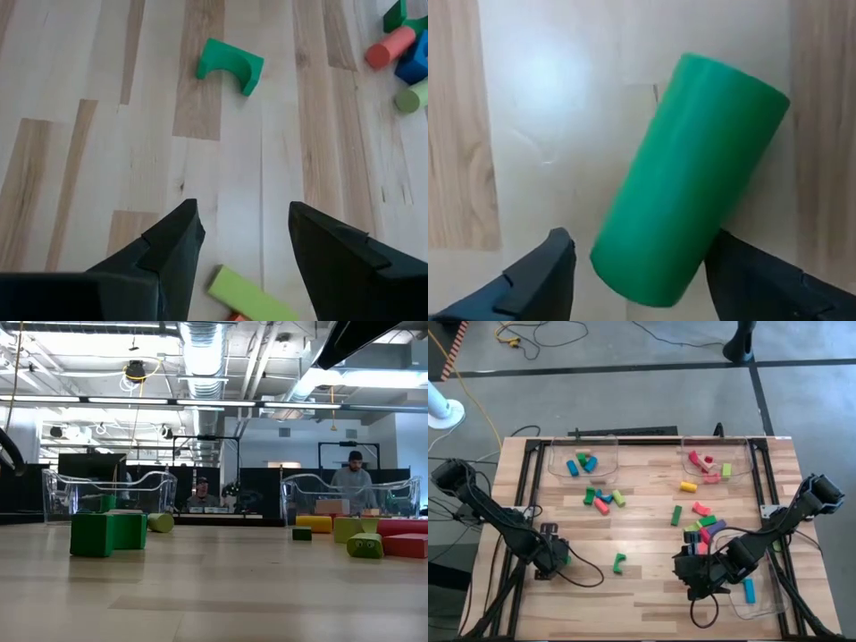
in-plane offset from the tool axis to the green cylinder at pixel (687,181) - 1cm right / 3cm up
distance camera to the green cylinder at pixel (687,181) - 8cm
